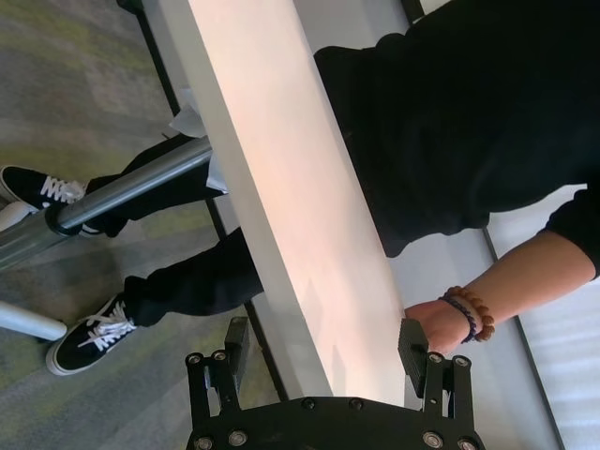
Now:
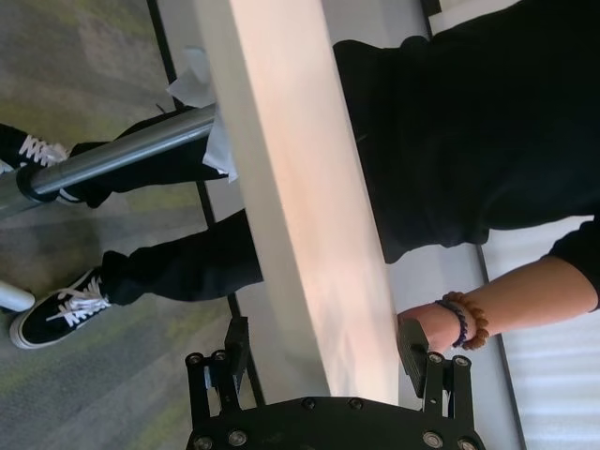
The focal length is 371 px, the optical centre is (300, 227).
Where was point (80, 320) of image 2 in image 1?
[109, 344]
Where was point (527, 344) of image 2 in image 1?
[549, 329]
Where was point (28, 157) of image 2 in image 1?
[49, 196]
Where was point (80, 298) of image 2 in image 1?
[107, 323]
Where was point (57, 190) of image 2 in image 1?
[81, 224]
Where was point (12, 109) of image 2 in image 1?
[32, 153]
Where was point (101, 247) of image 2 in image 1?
[122, 274]
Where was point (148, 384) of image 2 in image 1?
[178, 402]
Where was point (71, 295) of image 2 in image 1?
[99, 321]
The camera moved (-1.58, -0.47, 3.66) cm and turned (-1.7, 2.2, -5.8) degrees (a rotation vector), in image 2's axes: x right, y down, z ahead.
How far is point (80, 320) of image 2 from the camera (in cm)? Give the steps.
Match in image 1: (109, 344)
Lens distortion: small
Without the rotation = (109, 344) rotated by (1.7, -2.2, 5.8) degrees = (82, 314)
Parallax in y = 314 - 320 = -6 px, too small to triangulate
Depth ≈ 84.9 cm
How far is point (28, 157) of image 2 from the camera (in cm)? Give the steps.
Match in image 1: (49, 196)
Lens distortion: small
Without the rotation = (49, 196) rotated by (1.7, -2.2, 5.8) degrees = (32, 157)
Parallax in x = 32 - 28 = 4 px, too small to triangulate
Depth ≈ 82.0 cm
